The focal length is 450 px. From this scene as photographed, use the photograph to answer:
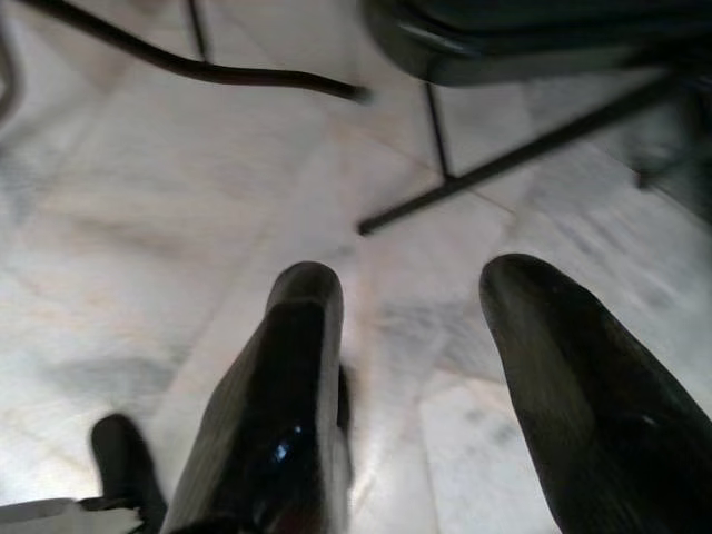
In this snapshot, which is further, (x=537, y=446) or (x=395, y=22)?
(x=395, y=22)

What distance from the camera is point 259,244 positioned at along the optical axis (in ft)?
2.179

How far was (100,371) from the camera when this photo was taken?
0.644 meters

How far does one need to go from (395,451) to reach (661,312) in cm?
44.9

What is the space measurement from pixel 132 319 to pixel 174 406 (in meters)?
0.140

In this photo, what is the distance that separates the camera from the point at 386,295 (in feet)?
2.162

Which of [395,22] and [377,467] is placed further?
[377,467]

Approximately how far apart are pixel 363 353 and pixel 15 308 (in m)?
0.517

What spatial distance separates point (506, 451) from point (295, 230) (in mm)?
442

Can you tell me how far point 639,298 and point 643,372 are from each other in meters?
0.720

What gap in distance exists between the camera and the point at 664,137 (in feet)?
2.300

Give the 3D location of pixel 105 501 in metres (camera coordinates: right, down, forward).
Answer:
(-0.316, 0.299, 0.558)

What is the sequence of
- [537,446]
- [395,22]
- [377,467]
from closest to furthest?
[537,446] < [395,22] < [377,467]

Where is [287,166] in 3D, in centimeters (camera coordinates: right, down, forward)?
(-10.5, -14.6, 67.7)

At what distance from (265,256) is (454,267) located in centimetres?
28.0

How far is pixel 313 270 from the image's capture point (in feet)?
0.310

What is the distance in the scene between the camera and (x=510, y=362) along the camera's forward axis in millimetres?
88

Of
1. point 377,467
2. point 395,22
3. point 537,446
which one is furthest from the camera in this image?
point 377,467

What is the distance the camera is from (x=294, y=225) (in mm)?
667

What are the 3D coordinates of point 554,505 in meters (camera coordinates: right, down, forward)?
(0.032, 0.039, 0.072)

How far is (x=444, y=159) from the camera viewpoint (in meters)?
0.511

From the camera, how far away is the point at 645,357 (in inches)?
2.56

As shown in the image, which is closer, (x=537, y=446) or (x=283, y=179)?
(x=537, y=446)
